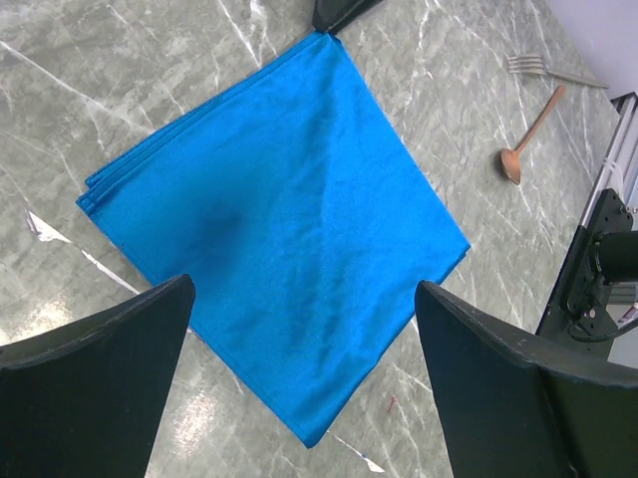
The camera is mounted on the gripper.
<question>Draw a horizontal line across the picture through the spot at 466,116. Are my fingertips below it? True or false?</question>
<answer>True</answer>
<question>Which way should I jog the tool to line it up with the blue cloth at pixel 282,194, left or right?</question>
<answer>Left</answer>
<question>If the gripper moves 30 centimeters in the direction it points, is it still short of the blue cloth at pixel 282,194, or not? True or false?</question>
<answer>False</answer>
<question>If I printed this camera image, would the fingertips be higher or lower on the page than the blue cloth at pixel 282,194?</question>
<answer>Lower</answer>
